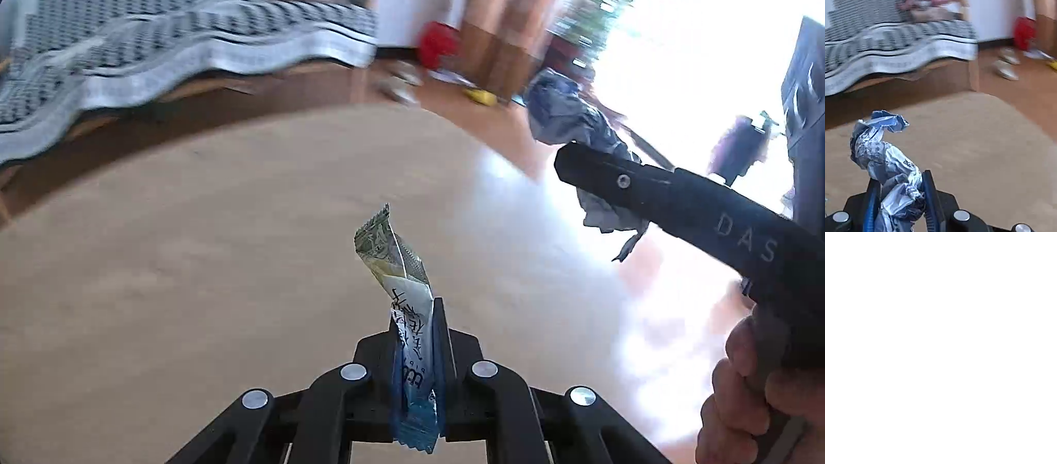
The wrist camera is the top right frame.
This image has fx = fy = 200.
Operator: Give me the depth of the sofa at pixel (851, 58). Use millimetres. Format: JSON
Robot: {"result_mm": 953}
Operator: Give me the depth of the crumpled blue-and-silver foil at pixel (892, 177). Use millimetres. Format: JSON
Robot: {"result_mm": 95}
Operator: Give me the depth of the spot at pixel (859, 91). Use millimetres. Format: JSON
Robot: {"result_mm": 1603}
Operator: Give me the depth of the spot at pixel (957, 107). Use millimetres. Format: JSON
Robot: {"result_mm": 481}
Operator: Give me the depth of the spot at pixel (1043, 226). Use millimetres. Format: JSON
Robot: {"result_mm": 230}
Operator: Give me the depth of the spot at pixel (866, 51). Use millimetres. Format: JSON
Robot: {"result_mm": 968}
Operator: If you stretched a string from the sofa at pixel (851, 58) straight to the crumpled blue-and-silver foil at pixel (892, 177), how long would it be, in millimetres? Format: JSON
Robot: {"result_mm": 1019}
